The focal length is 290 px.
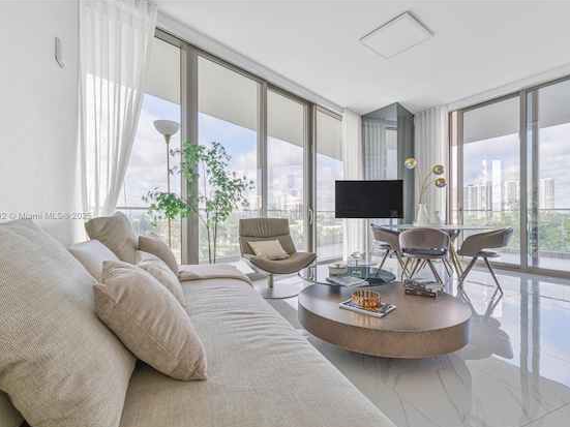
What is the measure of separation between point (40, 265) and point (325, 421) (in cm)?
77

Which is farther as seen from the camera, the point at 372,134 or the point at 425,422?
the point at 372,134

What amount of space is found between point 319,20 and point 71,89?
2.30 m

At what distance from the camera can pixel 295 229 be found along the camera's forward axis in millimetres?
4714

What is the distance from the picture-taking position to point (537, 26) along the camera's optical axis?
119 inches

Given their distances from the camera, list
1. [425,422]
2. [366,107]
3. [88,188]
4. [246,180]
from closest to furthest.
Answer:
[425,422]
[88,188]
[246,180]
[366,107]

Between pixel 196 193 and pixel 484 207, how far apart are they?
15.3 feet

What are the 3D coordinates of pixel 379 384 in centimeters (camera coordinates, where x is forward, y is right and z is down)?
(155, 51, 92)

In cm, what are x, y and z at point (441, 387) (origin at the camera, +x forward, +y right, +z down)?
(151, 82, 91)

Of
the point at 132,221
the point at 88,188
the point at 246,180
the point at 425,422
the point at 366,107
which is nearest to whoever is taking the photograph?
the point at 425,422

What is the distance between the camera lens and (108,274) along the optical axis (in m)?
0.87

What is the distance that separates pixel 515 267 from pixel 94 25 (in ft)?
19.5

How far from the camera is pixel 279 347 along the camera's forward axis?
1.02m

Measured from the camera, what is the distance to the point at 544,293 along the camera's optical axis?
3.22 metres

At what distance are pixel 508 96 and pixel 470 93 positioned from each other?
56 cm

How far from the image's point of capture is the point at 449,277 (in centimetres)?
396

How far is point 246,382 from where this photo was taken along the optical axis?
2.67ft

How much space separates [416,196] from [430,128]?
4.26 ft

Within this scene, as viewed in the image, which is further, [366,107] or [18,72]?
[366,107]

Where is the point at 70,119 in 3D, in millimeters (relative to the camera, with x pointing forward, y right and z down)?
(2138, -1545, -679)

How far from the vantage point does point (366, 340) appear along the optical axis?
1.58m

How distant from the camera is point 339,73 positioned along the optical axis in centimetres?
402

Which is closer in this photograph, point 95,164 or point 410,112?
point 95,164
